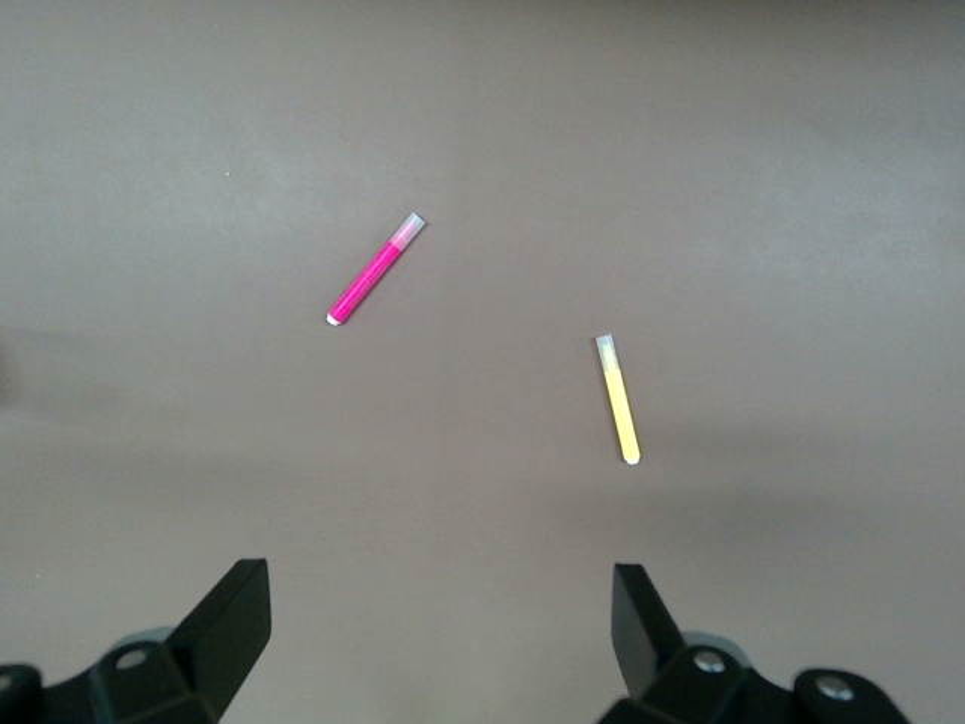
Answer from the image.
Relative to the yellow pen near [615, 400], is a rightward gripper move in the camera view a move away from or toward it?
toward

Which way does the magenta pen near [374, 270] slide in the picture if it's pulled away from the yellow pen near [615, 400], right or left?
left

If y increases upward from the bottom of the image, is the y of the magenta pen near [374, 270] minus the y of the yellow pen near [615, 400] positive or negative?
positive

